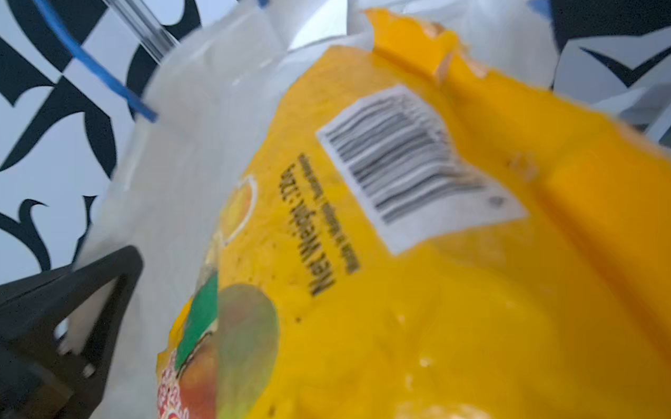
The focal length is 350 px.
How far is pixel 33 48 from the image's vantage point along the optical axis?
454mm

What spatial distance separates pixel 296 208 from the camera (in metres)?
0.070

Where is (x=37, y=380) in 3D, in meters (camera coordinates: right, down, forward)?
(-0.111, 0.059, 0.110)

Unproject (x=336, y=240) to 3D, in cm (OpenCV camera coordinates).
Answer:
(0.0, 0.5, 6.3)

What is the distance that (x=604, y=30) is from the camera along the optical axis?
0.393 metres

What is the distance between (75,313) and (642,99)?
53.8 cm

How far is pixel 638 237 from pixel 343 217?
44 millimetres

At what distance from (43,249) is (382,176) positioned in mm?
604

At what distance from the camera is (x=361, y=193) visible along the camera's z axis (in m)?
0.067

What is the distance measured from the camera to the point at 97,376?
15.6cm

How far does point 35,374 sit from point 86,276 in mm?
54

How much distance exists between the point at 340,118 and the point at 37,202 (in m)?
0.580

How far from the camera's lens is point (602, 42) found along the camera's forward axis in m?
0.401

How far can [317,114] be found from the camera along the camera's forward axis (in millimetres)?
86

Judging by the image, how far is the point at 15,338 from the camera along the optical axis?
0.396 ft

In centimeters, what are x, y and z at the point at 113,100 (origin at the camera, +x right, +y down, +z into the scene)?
(-36.4, -16.6, 54.7)

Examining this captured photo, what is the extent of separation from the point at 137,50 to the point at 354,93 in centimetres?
63.5

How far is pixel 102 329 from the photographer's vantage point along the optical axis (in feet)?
0.551
